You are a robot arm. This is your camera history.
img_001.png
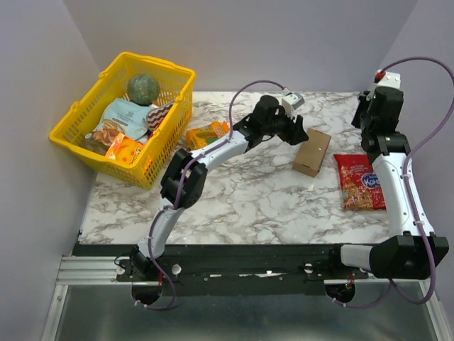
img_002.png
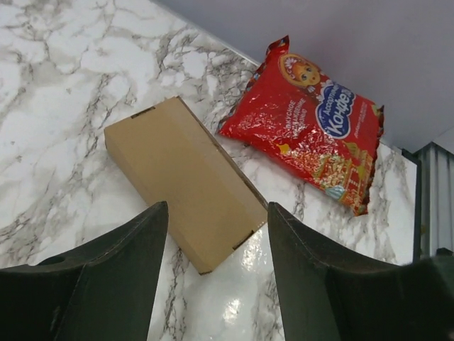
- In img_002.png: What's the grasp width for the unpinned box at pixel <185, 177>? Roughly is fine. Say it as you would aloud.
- Ten centimetres.
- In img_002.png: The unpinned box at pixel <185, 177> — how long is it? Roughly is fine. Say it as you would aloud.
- Eighteen centimetres.
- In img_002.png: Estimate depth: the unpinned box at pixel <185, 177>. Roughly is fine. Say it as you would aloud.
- Twenty-nine centimetres.
